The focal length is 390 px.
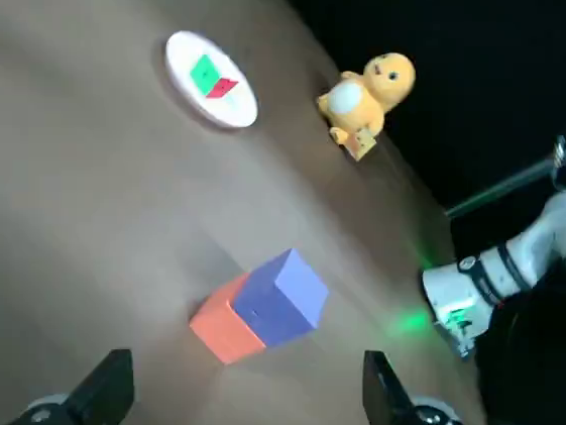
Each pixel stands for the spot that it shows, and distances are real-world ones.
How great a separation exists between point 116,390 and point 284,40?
111.8cm

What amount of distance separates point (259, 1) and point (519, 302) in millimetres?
1051

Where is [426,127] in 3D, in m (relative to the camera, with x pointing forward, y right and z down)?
(1.437, 0.516, -0.304)

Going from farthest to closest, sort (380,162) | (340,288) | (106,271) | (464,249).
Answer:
1. (464,249)
2. (380,162)
3. (340,288)
4. (106,271)

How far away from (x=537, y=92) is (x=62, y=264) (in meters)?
1.461

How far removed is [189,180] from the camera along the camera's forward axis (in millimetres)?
515

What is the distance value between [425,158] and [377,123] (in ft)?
2.000

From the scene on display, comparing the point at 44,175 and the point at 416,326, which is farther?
the point at 416,326

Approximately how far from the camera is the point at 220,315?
0.377 metres

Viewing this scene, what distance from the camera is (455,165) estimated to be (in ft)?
4.855

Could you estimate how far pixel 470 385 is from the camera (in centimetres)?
89.8

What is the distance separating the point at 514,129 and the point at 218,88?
116.8cm

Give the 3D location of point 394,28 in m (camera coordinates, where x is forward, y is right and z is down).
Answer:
(1.298, 0.362, -0.594)

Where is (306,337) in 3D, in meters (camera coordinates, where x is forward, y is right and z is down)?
(0.538, 0.032, 0.174)

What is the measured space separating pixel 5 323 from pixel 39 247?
0.070 meters

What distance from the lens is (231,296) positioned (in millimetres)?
383

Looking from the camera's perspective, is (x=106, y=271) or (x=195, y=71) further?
(x=195, y=71)

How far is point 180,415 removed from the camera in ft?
1.128

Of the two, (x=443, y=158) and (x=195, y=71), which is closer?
(x=195, y=71)

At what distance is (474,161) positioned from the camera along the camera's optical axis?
1.453 m

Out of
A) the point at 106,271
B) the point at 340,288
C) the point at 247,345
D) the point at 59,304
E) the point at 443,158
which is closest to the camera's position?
the point at 59,304

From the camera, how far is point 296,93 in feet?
3.171

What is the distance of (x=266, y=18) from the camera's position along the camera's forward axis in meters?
1.084
